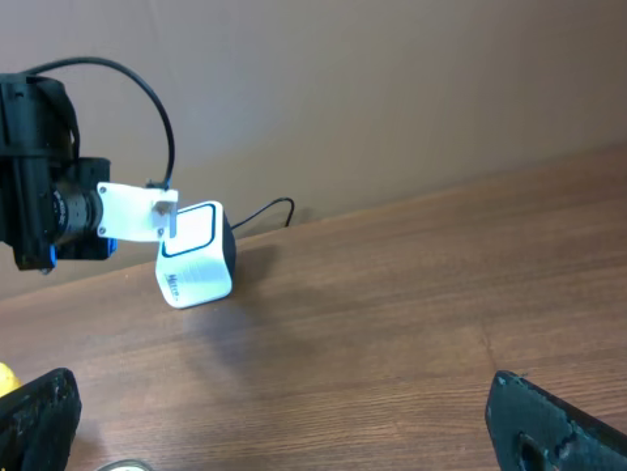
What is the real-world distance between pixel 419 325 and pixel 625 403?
147 millimetres

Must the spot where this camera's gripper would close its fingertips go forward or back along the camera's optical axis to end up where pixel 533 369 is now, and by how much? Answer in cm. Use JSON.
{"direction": "forward", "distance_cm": 21.2}

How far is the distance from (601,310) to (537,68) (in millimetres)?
348

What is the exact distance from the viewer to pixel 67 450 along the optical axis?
0.089m

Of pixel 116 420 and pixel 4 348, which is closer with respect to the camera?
pixel 116 420

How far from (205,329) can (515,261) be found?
1.074 feet

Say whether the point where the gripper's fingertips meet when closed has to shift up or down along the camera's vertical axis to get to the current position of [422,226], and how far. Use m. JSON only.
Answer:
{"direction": "up", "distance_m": 0.045}

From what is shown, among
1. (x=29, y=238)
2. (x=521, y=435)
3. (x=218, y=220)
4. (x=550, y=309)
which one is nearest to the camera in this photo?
(x=521, y=435)

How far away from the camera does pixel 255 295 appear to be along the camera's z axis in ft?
1.636

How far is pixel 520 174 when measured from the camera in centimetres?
58.2

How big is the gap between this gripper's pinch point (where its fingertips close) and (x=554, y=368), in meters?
0.277

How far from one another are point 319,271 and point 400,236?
109mm

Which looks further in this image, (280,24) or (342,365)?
(280,24)

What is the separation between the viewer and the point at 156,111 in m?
0.588

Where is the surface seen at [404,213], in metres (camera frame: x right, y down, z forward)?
(0.120, -0.029, 0.578)

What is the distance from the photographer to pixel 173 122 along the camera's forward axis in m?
0.594

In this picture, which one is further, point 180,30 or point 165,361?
point 180,30

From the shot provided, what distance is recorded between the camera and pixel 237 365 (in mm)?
396

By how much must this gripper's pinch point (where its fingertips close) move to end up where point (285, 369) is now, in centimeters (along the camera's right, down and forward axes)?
(-1.8, 8.4, 27.9)

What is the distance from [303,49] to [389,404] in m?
0.438

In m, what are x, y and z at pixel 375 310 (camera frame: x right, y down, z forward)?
(0.059, 0.072, 0.413)

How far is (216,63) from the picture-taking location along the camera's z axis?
0.557m

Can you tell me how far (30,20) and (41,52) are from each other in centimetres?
4.1

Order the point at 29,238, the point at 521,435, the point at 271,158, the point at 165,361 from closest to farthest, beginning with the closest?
1. the point at 521,435
2. the point at 29,238
3. the point at 165,361
4. the point at 271,158

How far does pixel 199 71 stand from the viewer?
1.843 ft

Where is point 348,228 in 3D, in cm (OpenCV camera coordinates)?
(4.6, -1.0, 58.5)

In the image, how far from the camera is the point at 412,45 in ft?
1.776
